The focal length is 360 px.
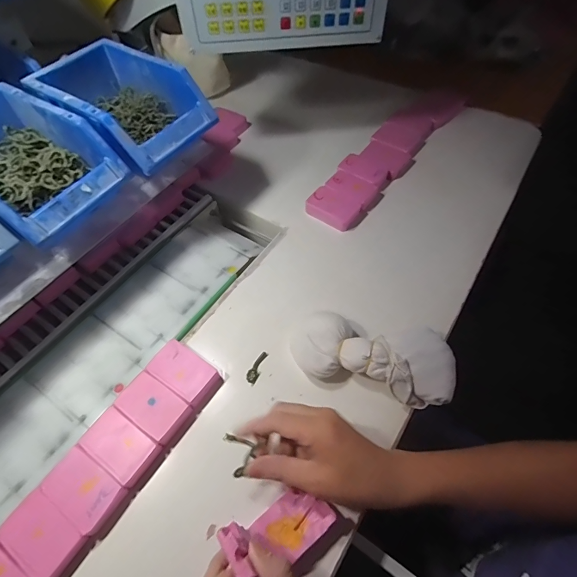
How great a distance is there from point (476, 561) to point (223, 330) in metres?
0.346

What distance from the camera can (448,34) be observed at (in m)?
0.702

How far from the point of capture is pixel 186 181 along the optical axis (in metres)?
0.558

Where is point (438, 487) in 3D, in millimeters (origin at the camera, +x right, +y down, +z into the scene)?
(126, 168, 300)

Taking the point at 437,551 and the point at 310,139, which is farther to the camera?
the point at 310,139

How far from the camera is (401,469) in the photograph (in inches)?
11.96

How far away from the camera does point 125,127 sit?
1.432ft

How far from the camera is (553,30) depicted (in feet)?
2.042

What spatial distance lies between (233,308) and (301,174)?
10.43 inches

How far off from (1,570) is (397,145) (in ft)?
2.223

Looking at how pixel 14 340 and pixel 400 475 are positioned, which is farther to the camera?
pixel 14 340

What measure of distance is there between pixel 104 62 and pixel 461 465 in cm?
61.3

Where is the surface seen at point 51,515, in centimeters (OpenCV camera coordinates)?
(-20.9, 20.0, 31.4)

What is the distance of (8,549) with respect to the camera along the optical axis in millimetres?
301

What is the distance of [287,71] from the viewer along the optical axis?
737mm

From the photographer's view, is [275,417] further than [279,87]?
No

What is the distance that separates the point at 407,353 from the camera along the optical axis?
35.3 centimetres

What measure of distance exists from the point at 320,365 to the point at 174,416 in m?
0.156

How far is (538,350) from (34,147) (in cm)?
109.6

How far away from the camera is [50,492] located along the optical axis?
1.060 feet

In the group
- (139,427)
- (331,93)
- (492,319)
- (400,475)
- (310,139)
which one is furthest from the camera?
(492,319)

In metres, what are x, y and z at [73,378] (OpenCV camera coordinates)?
(-0.238, 0.100, 0.394)

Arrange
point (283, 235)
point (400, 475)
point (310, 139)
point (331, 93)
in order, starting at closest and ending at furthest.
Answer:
point (400, 475), point (283, 235), point (310, 139), point (331, 93)
